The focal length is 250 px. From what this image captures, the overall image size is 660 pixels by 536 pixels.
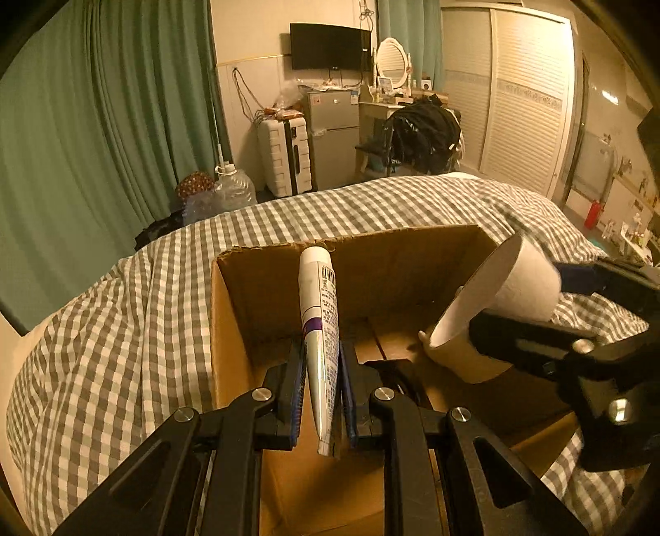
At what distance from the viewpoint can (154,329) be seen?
22.9 centimetres

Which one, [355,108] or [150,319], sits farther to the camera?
[355,108]

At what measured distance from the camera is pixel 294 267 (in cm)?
16.8

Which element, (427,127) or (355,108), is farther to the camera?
(355,108)

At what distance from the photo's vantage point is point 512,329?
2.93 inches

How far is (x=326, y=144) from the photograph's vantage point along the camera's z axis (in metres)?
1.652

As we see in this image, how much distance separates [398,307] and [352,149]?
1877 millimetres

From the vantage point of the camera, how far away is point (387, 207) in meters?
0.381

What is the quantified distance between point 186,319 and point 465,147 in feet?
9.682

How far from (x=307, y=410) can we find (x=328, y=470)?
0.053 m

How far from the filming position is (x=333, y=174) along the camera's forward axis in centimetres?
183.9

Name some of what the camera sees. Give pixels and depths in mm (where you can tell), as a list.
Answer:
- white tube [320, 330]: 106 mm
- open cardboard box [231, 330]
- bed [124, 322]: 224 mm

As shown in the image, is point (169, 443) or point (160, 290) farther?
point (160, 290)

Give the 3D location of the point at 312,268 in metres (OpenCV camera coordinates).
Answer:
(-0.004, -0.007, 0.132)

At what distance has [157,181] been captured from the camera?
162.4 cm

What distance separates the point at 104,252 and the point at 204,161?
3.918 feet

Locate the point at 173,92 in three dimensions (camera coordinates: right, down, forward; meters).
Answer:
(-1.110, -1.435, 1.265)

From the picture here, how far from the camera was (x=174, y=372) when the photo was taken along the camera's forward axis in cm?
20.1
